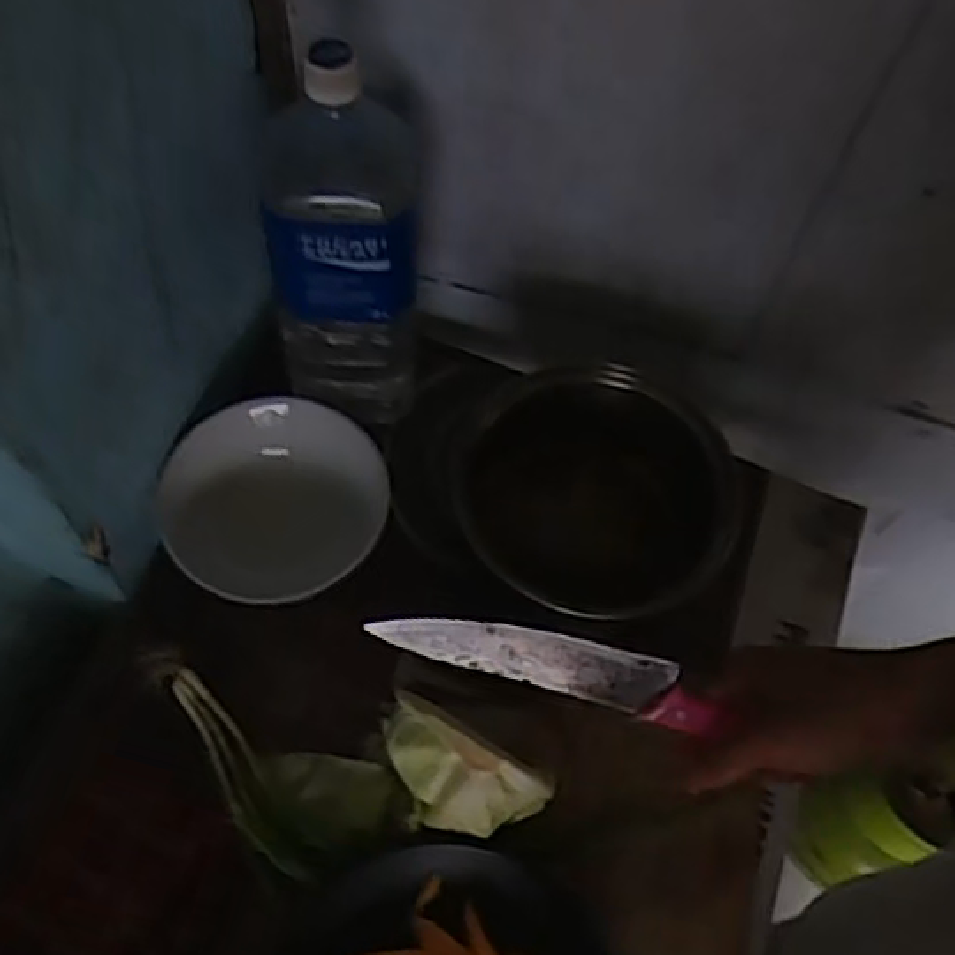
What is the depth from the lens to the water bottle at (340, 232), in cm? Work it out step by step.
Edge pixels: (337, 38), (337, 409)
Real size across the view: about 24.6 cm
Apparent size = 409 - 38 = 371 px
Focal length: about 1000 px
Depth = focal length * real size / apparent size = 1000 * 24.6 / 371 = 66.3 cm
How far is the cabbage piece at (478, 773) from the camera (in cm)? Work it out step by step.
Edge pixels: (395, 695), (551, 799)
Real size across the view: about 11.7 cm
Apparent size = sqrt((551 - 395)^2 + (799 - 695)^2) = 187 px
Depth = focal length * real size / apparent size = 1000 * 11.7 / 187 = 62.6 cm
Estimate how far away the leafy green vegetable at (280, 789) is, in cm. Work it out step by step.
Edge pixels: (161, 681), (401, 803)
Real size across the view: about 17.6 cm
Apparent size = sqrt((401 - 161)^2 + (803 - 681)^2) = 269 px
Depth = focal length * real size / apparent size = 1000 * 17.6 / 269 = 65.4 cm
